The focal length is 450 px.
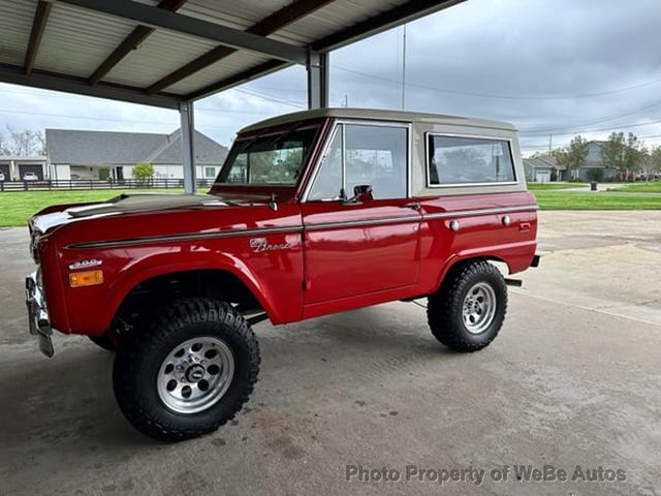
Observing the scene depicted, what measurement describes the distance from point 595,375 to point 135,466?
331cm

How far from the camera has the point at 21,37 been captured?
790 cm

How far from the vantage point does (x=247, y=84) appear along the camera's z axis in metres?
10.7

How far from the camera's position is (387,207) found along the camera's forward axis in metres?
3.36

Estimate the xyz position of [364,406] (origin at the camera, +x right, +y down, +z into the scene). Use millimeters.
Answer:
(227, 1074, 3027)

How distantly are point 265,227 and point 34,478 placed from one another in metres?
1.78

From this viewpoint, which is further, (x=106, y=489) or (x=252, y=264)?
(x=252, y=264)

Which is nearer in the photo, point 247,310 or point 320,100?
point 247,310

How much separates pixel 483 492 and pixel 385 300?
1.55 metres

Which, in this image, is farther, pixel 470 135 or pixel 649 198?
pixel 649 198

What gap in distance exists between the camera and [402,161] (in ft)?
11.6

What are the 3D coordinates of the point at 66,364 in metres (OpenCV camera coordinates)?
(-2.21, 0.97, 3.74)

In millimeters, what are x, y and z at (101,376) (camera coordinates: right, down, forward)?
(-1790, 1006, 3496)

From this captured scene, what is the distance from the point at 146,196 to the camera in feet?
13.0

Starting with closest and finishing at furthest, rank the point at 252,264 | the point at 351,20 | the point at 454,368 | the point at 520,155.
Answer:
the point at 252,264 → the point at 454,368 → the point at 520,155 → the point at 351,20

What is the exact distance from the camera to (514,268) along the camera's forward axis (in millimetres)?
4273

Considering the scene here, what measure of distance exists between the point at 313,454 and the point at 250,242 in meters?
1.27

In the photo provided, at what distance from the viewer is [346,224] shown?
3117 millimetres

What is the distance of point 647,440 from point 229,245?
2.70 m

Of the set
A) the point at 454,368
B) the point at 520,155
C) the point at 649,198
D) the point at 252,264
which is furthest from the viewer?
the point at 649,198

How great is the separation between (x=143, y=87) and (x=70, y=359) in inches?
371

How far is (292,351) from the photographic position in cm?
403

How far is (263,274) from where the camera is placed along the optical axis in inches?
111
